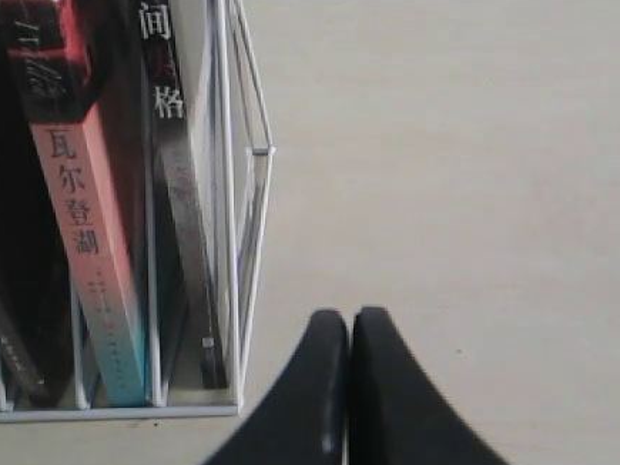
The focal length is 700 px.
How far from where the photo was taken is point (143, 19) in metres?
0.20

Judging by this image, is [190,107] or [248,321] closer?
[190,107]

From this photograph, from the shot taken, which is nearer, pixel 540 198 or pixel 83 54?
pixel 83 54

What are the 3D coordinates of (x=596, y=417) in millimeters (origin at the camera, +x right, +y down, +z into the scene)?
(122, 78, 302)

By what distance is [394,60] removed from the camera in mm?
545

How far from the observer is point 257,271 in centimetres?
37.1

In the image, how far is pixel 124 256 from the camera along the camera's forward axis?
262 mm

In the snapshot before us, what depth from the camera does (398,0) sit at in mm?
633

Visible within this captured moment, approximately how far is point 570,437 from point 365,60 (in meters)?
0.34

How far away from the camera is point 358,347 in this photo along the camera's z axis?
0.10 m

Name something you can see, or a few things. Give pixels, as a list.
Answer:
- rack (243, 164)

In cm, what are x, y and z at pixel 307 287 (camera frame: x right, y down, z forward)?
(-0.1, 2.8, 36.4)

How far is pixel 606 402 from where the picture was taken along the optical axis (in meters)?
0.31

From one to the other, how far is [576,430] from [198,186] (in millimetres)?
187

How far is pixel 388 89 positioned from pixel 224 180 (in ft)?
0.86

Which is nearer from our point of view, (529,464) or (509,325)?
(529,464)

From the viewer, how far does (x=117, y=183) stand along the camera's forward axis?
0.25 m

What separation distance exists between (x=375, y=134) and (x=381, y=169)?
0.04 m
